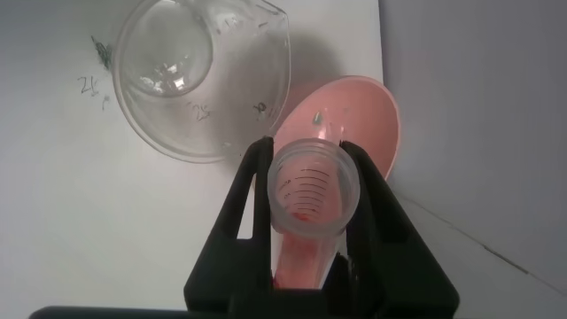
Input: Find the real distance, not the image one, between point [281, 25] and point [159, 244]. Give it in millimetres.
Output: Estimated: 228 millimetres.
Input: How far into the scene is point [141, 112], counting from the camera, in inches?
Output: About 8.4 inches.
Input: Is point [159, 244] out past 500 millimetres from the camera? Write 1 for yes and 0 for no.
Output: 0
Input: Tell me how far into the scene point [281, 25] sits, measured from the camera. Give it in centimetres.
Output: Close to 24.4 centimetres.
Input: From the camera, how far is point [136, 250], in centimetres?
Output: Around 26.2 centimetres.
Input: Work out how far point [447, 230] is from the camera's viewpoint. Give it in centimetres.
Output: Its depth is about 38.0 centimetres.
